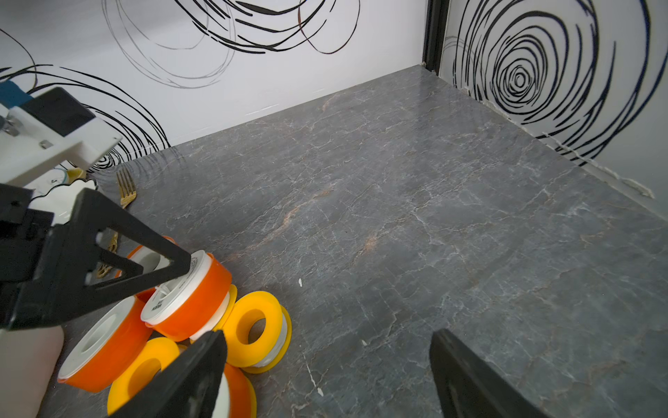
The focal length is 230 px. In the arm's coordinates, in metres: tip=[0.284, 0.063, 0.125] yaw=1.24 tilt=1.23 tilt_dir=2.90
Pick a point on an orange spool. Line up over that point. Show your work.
Orange spool: at (179, 309)
Going straight down, the gripper lands at: (364, 390)
Offset right in the image ≈ -0.138 m
Offset up in the image ≈ 0.045 m
Image right, in the arm's axes = (cos(yaw), sin(yaw)) = (cos(1.24), sin(1.24)) = (0.325, 0.946)
Image up, in the arm's axes = (-sin(yaw), cos(yaw)) = (-0.946, 0.325)
Move = offset right × image right + offset up × image up = -0.138 × (0.325, 0.946) + 0.045 × (-0.946, 0.325) = (-0.087, -0.116) m
New position = tip + move = (0.284, 0.063) + (-0.087, -0.116) = (0.197, -0.053) m
Distance to move = √((-0.087)² + (-0.116)²) = 0.145 m
Lined up before moving (within 0.02 m)? 0.145 ≥ 0.02, so no
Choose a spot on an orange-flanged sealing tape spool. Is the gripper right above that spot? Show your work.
Orange-flanged sealing tape spool: at (112, 343)
Going straight down, the gripper lands at: (364, 390)
Offset right in the image ≈ -0.197 m
Offset up in the image ≈ 0.026 m
Image right, in the arm's axes = (cos(yaw), sin(yaw)) = (cos(1.24), sin(1.24)) = (0.325, 0.946)
Image up, in the arm's axes = (-sin(yaw), cos(yaw)) = (-0.946, 0.325)
Move = offset right × image right + offset up × image up = -0.197 × (0.325, 0.946) + 0.026 × (-0.946, 0.325) = (-0.089, -0.178) m
New position = tip + move = (0.284, 0.063) + (-0.089, -0.178) = (0.195, -0.115) m
Distance to move = √((-0.089)² + (-0.178)²) = 0.199 m
Lined up (within 0.02 m)? 0.199 ≥ 0.02, so no
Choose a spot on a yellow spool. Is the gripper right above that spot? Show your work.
Yellow spool: at (161, 351)
Going straight down, the gripper lands at: (364, 390)
Offset right in the image ≈ -0.170 m
Offset up in the image ≈ 0.025 m
Image right, in the arm's axes = (cos(yaw), sin(yaw)) = (cos(1.24), sin(1.24)) = (0.325, 0.946)
Image up, in the arm's axes = (-sin(yaw), cos(yaw)) = (-0.946, 0.325)
Move = offset right × image right + offset up × image up = -0.170 × (0.325, 0.946) + 0.025 × (-0.946, 0.325) = (-0.079, -0.153) m
New position = tip + move = (0.284, 0.063) + (-0.079, -0.153) = (0.205, -0.090) m
Distance to move = √((-0.079)² + (-0.153)²) = 0.172 m
Lined up (within 0.02 m)? 0.172 ≥ 0.02, so no
